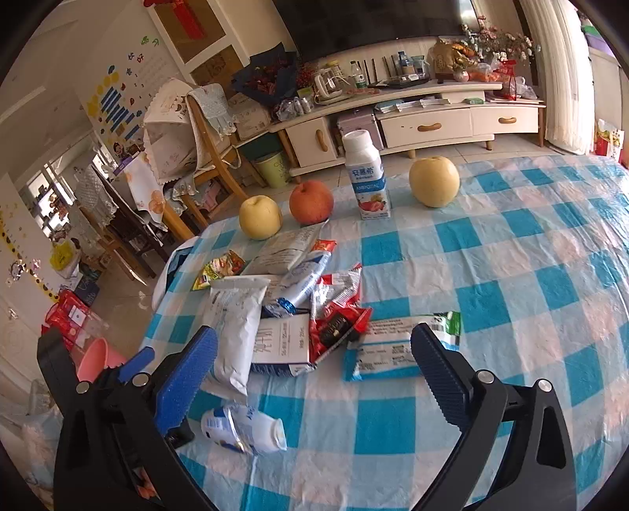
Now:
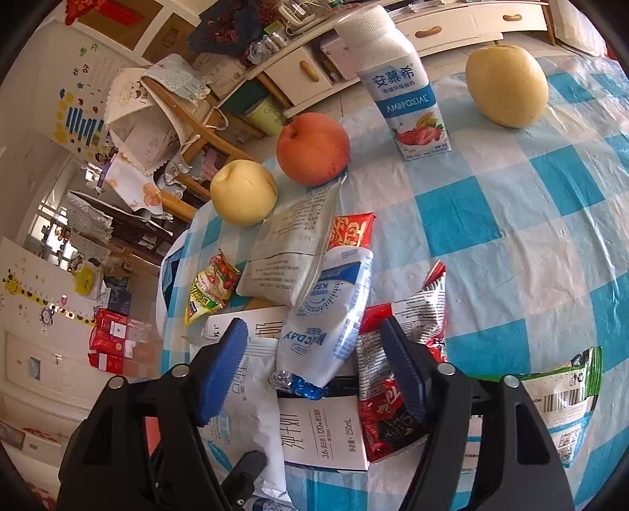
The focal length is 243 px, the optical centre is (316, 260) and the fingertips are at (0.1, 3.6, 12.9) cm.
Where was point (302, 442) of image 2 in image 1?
[271, 346]
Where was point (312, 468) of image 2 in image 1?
[271, 372]
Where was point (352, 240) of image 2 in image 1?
[322, 249]
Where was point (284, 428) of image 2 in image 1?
[260, 339]
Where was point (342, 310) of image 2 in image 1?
[309, 271]
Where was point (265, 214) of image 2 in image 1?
[270, 235]
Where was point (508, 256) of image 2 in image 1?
[404, 268]
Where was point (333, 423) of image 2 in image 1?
[293, 331]
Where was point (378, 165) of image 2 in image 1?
[346, 220]
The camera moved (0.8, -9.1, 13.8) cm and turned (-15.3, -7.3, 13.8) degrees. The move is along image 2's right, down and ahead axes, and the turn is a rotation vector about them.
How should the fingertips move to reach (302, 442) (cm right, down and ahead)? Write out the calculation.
In image 1: (271, 346)
Lens distortion: too large to triangulate
Estimated depth ≈ 12.7 cm
Right of the camera ≈ -0.9 cm
Down from the camera ≈ 12.0 cm
Offset = (right, down, depth) - fingertips = (-0.9, 12.0, 12.7) - (0.1, 3.6, 12.9) = (-1.0, 8.4, -0.2) cm
Between the fingers? no
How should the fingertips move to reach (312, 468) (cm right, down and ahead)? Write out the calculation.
In image 1: (271, 372)
Lens distortion: too large to triangulate
Estimated depth ≈ 11.8 cm
Right of the camera ≈ -0.3 cm
Down from the camera ≈ 14.0 cm
Offset = (right, down, depth) - fingertips = (-0.3, 14.0, 11.8) - (0.1, 3.6, 12.9) = (-0.4, 10.4, -1.1) cm
Between the fingers? no
